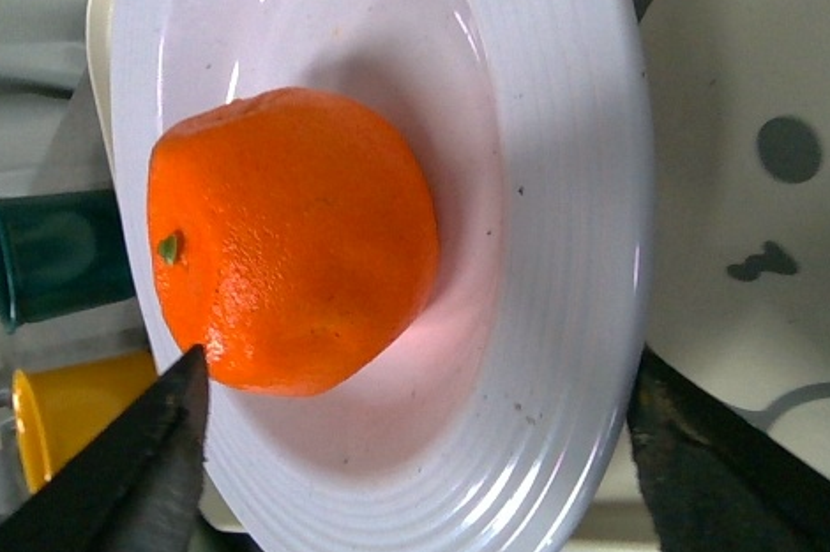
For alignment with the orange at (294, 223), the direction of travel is left.
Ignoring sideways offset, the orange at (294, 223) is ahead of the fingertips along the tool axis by 0.04 meters.
